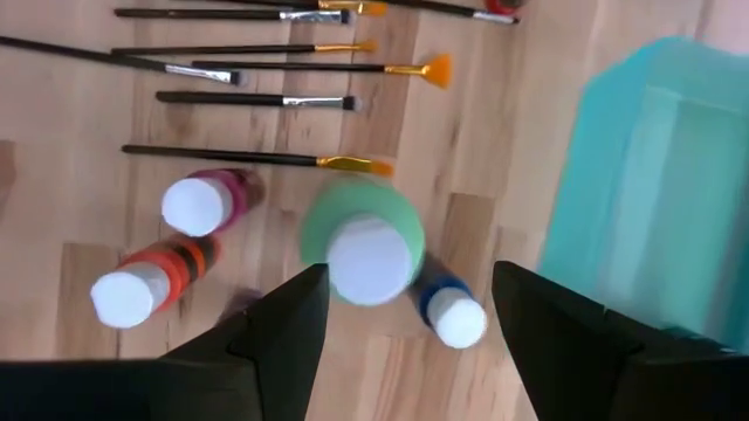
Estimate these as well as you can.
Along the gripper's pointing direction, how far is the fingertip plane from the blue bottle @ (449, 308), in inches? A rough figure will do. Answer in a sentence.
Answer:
Looking down the gripper's axis, the fingertips are behind the blue bottle @ (449, 308) by 3 in.
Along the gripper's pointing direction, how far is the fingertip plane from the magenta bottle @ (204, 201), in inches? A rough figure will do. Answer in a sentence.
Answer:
Looking down the gripper's axis, the fingertips are behind the magenta bottle @ (204, 201) by 3 in.
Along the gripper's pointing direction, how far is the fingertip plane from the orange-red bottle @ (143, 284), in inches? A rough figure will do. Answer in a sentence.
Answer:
Looking down the gripper's axis, the fingertips are behind the orange-red bottle @ (143, 284) by 2 in.
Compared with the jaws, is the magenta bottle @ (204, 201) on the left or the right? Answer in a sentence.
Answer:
To center on the magenta bottle @ (204, 201), the arm must translate left.
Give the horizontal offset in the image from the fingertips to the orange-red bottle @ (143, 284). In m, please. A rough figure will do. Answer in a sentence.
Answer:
Compared with the fingertips, the orange-red bottle @ (143, 284) sits off to the side by 0.12 m left.
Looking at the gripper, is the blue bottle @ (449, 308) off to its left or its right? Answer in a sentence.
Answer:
The blue bottle @ (449, 308) lies to the gripper's right.
